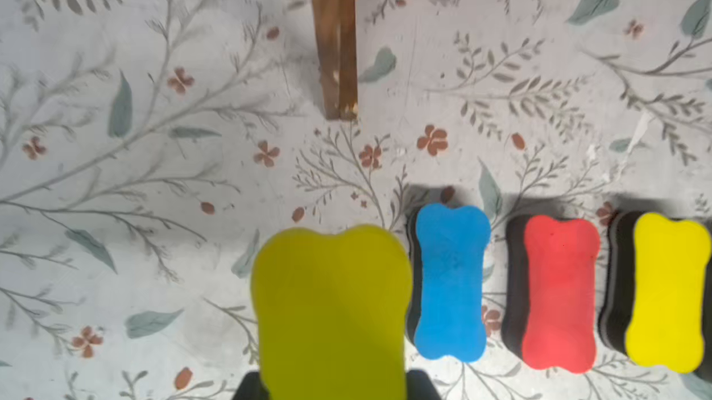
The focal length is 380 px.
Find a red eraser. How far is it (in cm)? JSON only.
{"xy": [560, 244], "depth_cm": 18.9}
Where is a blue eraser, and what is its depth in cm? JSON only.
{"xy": [450, 232], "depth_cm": 18.9}
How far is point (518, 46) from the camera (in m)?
0.217
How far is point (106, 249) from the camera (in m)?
0.206
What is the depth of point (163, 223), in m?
0.208
